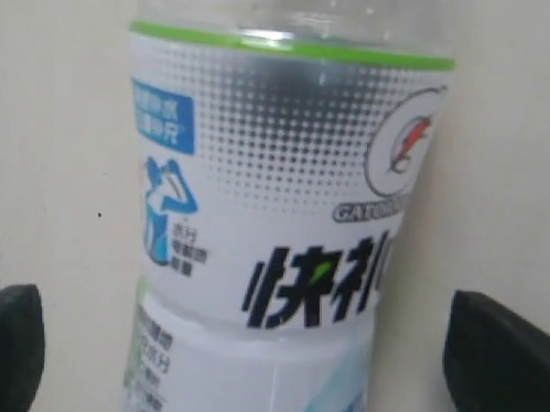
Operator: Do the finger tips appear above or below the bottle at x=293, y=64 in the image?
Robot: below
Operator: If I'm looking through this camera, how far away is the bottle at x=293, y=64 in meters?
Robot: 0.088
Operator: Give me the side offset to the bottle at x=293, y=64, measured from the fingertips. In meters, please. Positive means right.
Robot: 0.006
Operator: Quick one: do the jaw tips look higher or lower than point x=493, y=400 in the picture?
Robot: higher
